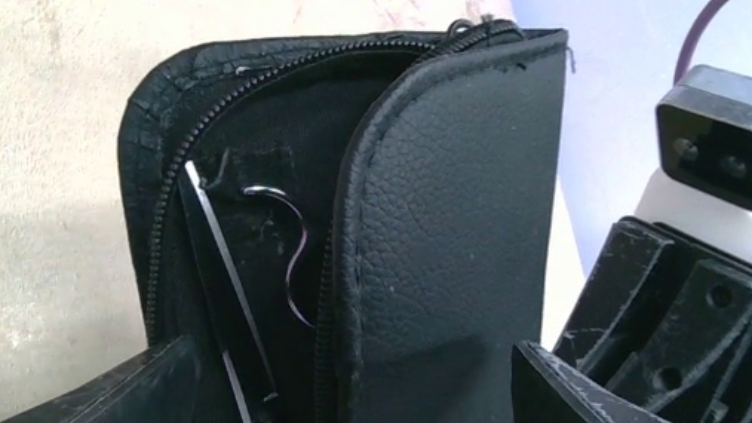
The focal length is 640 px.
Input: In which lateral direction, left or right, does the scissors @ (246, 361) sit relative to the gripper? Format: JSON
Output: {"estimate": "left"}
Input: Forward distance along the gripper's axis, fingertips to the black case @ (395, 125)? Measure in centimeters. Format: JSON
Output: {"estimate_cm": 1.5}
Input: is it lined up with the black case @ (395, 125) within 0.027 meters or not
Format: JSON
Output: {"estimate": false}
